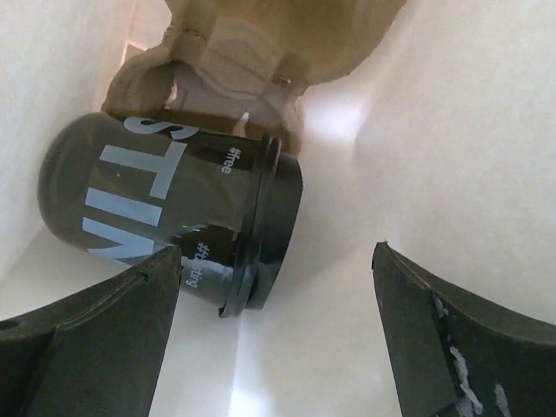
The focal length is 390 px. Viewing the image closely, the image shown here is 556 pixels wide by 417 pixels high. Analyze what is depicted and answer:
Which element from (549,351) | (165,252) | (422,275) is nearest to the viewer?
(549,351)

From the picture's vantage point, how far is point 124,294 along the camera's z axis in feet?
0.32

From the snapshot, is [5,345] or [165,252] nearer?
[5,345]

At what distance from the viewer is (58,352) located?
0.07 meters

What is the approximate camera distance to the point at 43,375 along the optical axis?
6.4cm

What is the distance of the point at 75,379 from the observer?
0.07 m

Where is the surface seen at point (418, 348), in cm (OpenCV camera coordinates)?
(3.7, 3.7, 10.3)

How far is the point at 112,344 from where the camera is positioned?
0.09 metres

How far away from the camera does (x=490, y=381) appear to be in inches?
2.66

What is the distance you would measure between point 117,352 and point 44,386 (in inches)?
1.14

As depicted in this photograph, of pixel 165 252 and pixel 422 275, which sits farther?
pixel 165 252

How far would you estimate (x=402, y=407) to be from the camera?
0.12m

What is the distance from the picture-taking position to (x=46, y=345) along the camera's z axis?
0.214 ft

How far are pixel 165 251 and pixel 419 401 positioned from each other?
0.301 ft

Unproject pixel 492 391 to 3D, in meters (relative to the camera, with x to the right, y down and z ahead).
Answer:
(0.037, 0.032, 0.067)

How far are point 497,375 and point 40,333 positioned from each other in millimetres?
78
